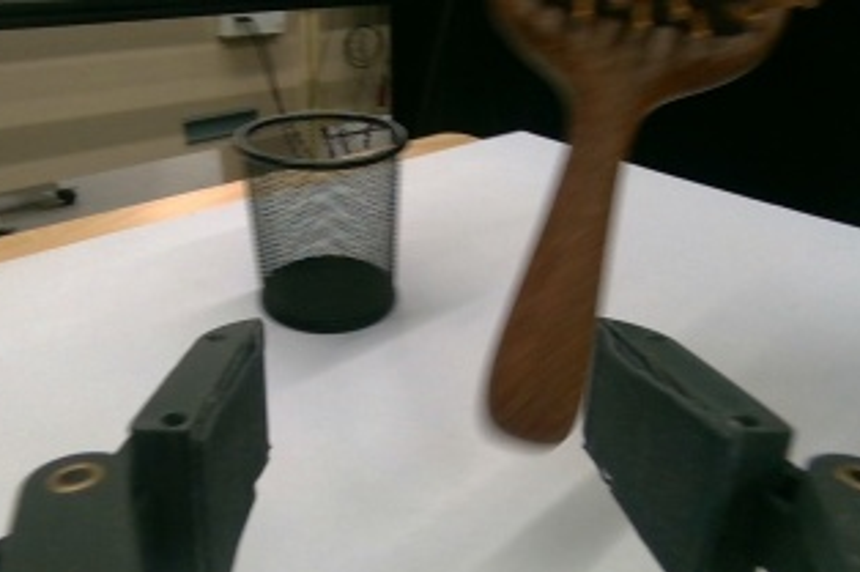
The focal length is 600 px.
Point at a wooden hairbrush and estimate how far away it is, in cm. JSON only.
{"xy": [628, 53], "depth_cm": 16.9}
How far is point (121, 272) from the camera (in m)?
0.386
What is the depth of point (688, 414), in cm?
7.4
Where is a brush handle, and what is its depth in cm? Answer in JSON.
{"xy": [546, 335], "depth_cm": 17.2}
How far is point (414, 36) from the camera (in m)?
1.479
